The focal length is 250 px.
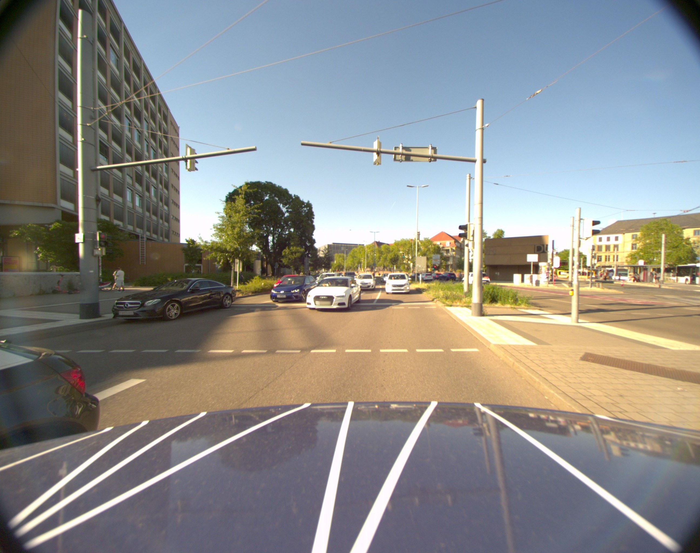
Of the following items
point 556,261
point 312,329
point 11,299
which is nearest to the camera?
point 312,329

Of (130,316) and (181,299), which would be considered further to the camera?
(181,299)

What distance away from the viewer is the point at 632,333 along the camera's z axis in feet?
22.8

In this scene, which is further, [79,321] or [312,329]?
[79,321]

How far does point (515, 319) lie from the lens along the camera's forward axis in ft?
28.5

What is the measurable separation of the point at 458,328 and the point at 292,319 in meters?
5.67

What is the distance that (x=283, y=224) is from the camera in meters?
52.9

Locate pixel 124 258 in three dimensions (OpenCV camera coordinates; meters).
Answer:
(-26.57, -2.39, 28.83)

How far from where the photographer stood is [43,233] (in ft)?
70.1

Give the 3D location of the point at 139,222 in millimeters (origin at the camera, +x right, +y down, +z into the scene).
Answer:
(-35689, -9594, 41438)

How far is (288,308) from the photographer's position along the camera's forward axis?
11775mm

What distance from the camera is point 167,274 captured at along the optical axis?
25666mm

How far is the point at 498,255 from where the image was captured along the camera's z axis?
4319 centimetres

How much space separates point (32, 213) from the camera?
23.2 meters

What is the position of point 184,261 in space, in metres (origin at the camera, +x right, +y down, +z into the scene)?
(-21.66, -2.28, 31.81)

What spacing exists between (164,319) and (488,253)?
47.7 metres

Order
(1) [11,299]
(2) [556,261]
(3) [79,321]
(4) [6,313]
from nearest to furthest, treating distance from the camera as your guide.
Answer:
(3) [79,321] < (4) [6,313] < (1) [11,299] < (2) [556,261]

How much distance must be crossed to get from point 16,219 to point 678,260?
148 meters

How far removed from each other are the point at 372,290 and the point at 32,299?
20796 mm

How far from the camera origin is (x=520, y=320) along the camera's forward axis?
8462mm

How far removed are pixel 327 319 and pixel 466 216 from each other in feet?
34.5

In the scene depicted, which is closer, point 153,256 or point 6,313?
point 6,313

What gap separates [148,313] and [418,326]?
28.4 feet
